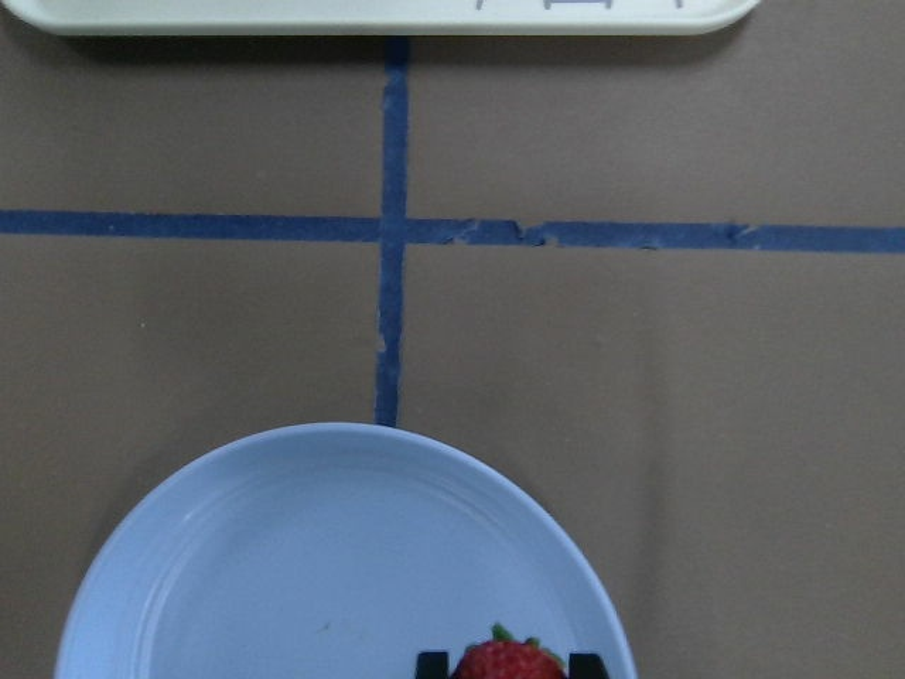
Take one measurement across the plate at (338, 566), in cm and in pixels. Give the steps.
True size ~ 16.6 cm
Opposite edges: (101, 550), (579, 550)
Size in the image = 579 - 101 = 478 px
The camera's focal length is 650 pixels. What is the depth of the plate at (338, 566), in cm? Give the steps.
Distance from the camera = focal length * true size / size in the image = 650 * 16.6 / 478 = 22.6 cm
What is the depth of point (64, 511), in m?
0.257
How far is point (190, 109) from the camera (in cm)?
26.1
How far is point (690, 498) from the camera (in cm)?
24.0
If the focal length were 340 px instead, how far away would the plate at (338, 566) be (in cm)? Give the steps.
Distance from the camera = focal length * true size / size in the image = 340 * 16.6 / 478 = 11.8 cm
